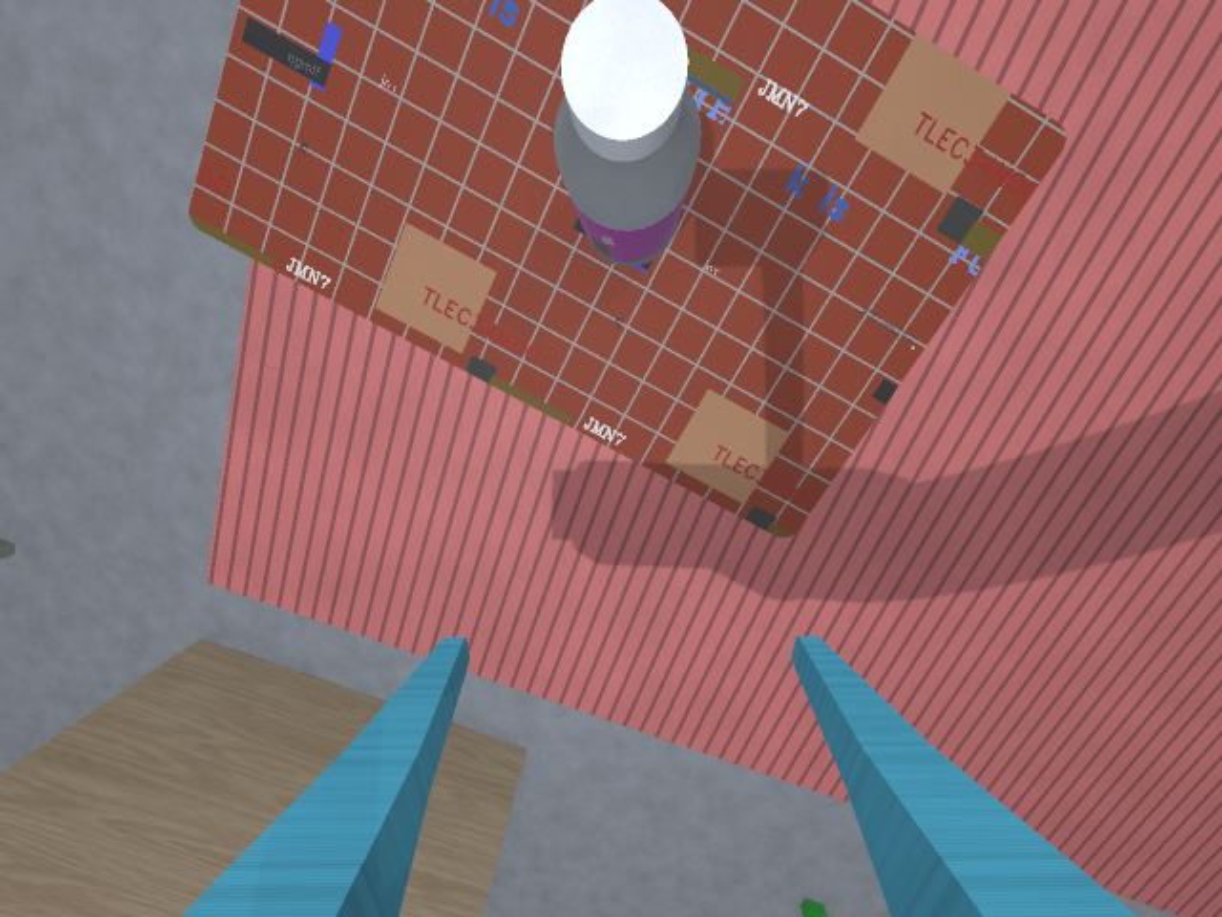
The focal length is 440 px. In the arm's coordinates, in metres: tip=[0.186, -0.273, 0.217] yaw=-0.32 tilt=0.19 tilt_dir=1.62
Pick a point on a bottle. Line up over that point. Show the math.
Bottle: at (627, 127)
Where the gripper would land: (633, 510)
Gap right in the picture ~ -0.005 m
Gap up in the picture ~ 0.145 m
Picture right, in the arm's axes = (cos(yaw), sin(yaw)) = (cos(-0.32), sin(-0.32)) = (0.949, -0.315)
Picture up, in the arm's axes = (-sin(yaw), cos(yaw)) = (0.315, 0.949)
Move = gap right * picture right + gap up * picture up = -0.005 * (0.949, -0.315) + 0.145 * (0.315, 0.949) = (0.041, 0.139) m
New position = tip + move = (0.186, -0.273) + (0.041, 0.139) = (0.227, -0.134) m
Length of the move = sqrt(0.041**2 + 0.139**2) = 0.145 m
Lined up already (within 0.02 m)? 0.145 >= 0.02, so no
